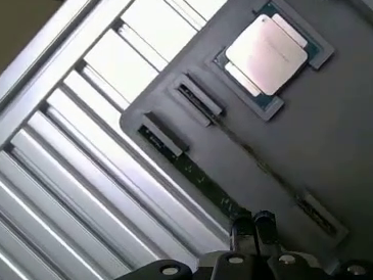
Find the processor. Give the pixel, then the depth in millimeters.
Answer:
(267, 56), 248 millimeters

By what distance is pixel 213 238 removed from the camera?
0.931 ft

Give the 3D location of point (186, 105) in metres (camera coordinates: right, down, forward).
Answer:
(0.000, -0.021, 0.250)

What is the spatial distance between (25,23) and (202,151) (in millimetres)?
894

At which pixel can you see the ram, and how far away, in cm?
(213, 189), 26.5 cm

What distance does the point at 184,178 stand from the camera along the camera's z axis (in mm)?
273

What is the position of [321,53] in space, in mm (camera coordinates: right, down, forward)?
(86, -55, 248)

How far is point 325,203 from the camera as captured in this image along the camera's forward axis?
10.39 inches

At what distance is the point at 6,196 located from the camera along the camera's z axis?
303mm

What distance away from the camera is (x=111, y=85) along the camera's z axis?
28.5cm

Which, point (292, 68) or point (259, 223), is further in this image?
point (292, 68)

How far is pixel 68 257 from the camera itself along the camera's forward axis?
0.985 ft

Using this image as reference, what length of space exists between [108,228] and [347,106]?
18.6 centimetres

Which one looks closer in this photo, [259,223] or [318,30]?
[259,223]

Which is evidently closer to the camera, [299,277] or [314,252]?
[299,277]

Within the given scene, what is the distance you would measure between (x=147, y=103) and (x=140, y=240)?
97 mm

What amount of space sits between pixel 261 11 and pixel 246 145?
0.288 ft

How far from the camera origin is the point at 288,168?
0.871ft

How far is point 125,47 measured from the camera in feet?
0.92
